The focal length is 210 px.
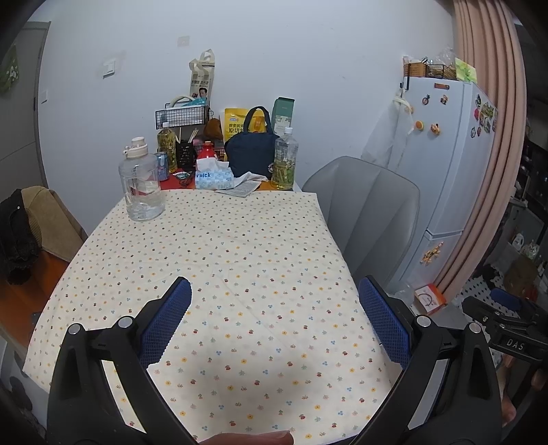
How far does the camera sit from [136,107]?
33.82 inches

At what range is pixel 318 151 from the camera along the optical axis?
3.832 feet

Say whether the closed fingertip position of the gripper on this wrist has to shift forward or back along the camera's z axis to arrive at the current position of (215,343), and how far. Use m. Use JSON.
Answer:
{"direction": "forward", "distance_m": 0.139}

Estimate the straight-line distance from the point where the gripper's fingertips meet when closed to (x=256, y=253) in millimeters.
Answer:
335

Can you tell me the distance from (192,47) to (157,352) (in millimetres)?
1216

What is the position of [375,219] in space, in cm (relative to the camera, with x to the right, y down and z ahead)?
(35.6, 0.0, 67.7)

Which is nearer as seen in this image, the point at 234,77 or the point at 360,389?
the point at 360,389

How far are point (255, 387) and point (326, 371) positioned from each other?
0.105m

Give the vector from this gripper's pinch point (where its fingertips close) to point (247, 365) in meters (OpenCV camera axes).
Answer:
(-0.037, 0.172, 0.115)

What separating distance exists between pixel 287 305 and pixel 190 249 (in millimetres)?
248

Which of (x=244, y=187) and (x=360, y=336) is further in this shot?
(x=244, y=187)

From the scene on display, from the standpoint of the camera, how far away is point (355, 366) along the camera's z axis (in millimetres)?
246

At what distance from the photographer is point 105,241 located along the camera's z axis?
417mm

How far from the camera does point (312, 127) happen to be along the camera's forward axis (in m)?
1.089

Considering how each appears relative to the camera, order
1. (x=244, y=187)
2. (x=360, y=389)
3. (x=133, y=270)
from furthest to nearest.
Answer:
(x=244, y=187)
(x=133, y=270)
(x=360, y=389)

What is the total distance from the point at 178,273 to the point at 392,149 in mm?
1335

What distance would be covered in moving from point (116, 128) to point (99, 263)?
0.975 metres

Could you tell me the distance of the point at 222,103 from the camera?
95.6cm

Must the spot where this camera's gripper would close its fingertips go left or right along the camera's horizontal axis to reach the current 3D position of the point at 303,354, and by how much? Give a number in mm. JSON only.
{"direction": "right", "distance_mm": 45}

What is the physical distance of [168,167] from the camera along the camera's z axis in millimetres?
774

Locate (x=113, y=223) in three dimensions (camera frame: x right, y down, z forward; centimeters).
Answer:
(-46.8, 1.3, 48.4)

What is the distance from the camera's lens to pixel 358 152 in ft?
3.930

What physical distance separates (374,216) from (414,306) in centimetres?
96.5

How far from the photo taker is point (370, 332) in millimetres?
302

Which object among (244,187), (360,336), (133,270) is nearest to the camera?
(360,336)

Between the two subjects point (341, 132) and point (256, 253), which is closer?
point (256, 253)

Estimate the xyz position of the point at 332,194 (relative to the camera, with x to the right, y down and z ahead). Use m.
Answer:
(0.226, -0.097, 0.795)
